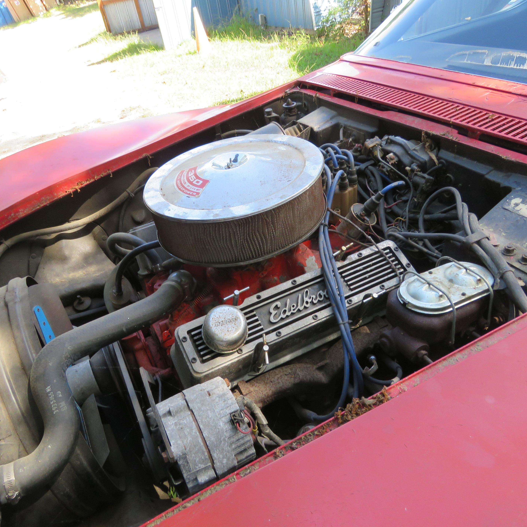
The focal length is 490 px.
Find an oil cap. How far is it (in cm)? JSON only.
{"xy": [225, 328], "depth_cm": 70.1}
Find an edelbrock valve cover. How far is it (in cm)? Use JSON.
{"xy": [291, 317], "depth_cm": 76.8}
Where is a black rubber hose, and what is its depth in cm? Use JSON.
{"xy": [62, 395], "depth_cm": 70.3}
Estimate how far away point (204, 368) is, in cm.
71.1
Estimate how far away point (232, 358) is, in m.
0.722
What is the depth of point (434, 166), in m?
0.977
